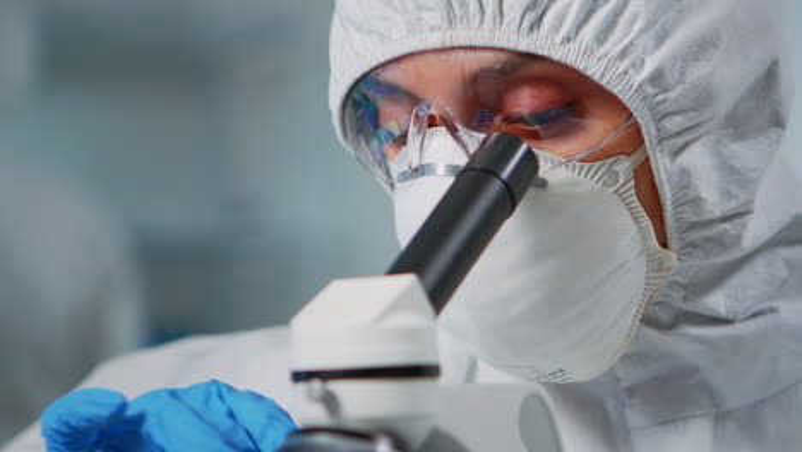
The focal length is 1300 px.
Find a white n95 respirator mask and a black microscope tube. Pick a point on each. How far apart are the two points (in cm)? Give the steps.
White n95 respirator mask: pixel (544, 261), depth ≈ 57.0 cm
Black microscope tube: pixel (468, 216), depth ≈ 47.9 cm
Gap in the image plane ≈ 4.2 cm
Depth gap = 57.0 − 47.9 = 9.1 cm
Straight-line distance = √(gap in the image plane² + depth gap²) = √(4.2² + 9.1²) = 10.0 cm
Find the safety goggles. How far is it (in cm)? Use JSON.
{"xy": [478, 107], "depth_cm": 57.9}
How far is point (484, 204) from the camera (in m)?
0.489
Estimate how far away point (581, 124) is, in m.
0.579
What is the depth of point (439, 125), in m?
0.582
